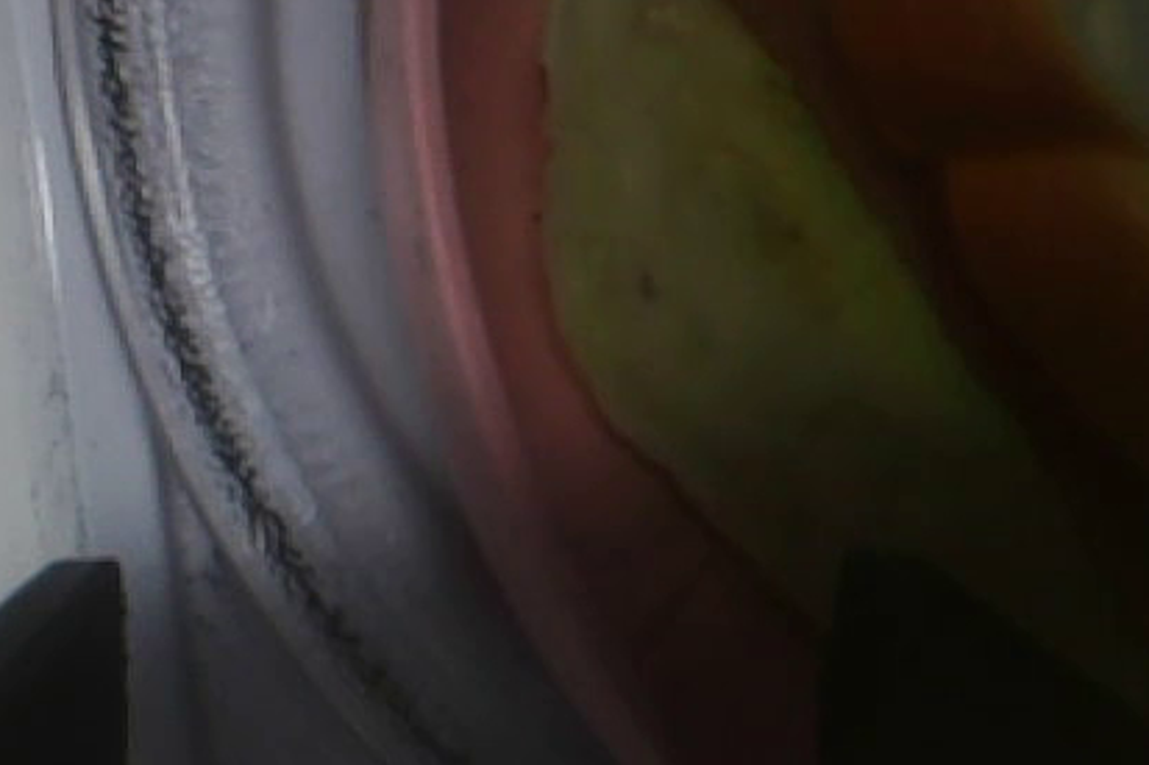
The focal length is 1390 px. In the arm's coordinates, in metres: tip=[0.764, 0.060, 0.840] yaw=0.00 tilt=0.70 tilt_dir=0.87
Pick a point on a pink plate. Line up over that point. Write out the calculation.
Pink plate: pixel (477, 404)
Going straight down, the gripper lands at: (331, 628)
Error right in the picture ≈ -0.001 m
Error up in the picture ≈ 0.022 m
Picture right, in the arm's axes = (cos(yaw), sin(yaw)) = (cos(0.00), sin(0.00)) = (1.000, 0.000)
Picture up, in the arm's axes = (-sin(yaw), cos(yaw)) = (0.000, 1.000)
Move = error right · picture right + error up · picture up = -0.001 · (1.000, 0.000) + 0.022 · (0.000, 1.000) = (-0.001, 0.022) m
Target = tip + move = (0.764, 0.060) + (-0.001, 0.022) = (0.763, 0.082) m
Length of the move = √((-0.001)² + 0.022²) = 0.022 m
Lined up already (within 0.02 m)? 0.022 ≥ 0.02, so no
